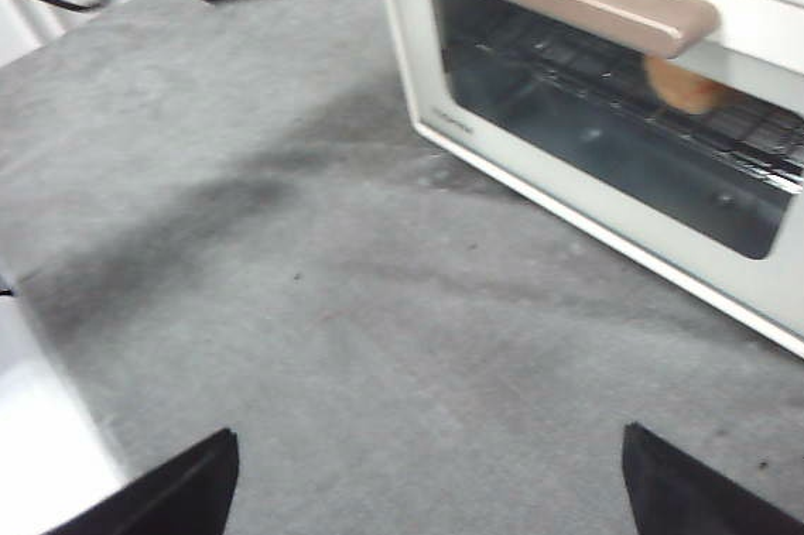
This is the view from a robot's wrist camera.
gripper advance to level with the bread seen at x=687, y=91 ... 22 cm.
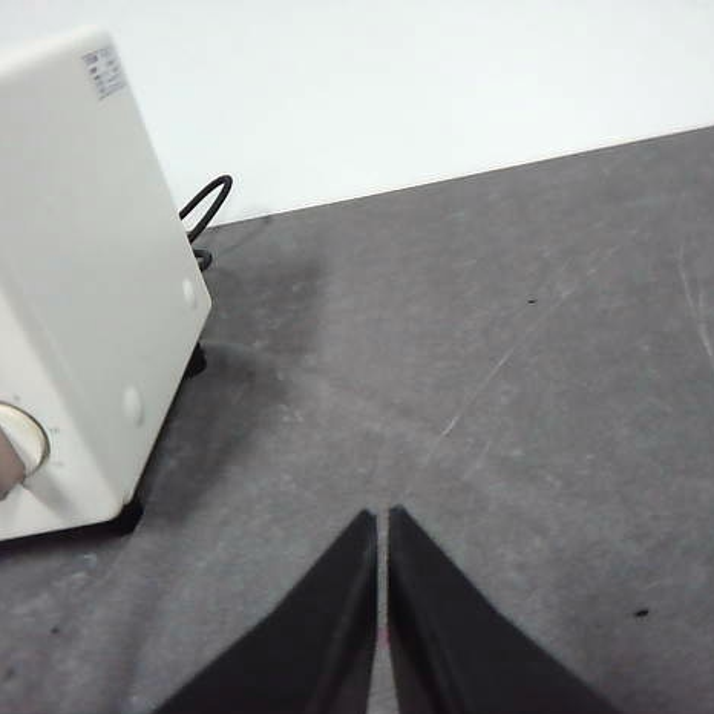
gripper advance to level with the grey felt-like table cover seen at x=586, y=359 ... 25 cm.
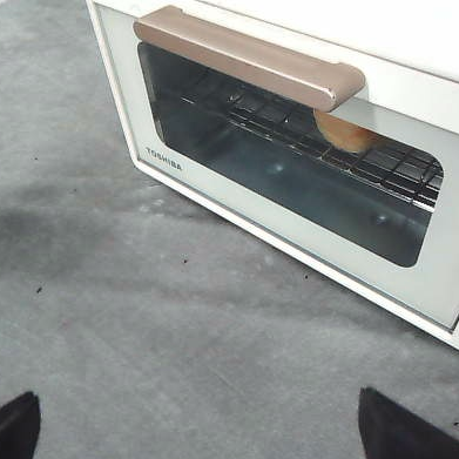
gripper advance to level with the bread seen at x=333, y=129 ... 24 cm.
